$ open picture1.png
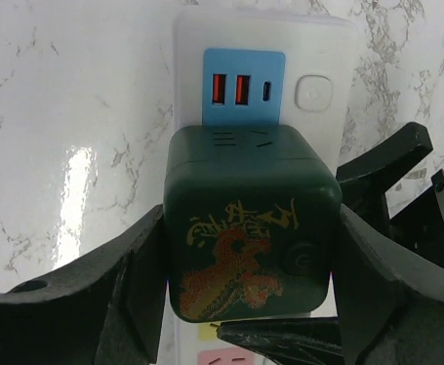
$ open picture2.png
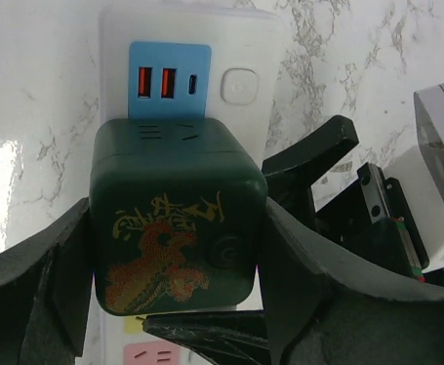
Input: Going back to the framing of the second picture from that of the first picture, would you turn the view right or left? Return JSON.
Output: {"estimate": "right"}
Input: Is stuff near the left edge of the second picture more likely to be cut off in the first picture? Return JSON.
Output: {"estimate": "no"}
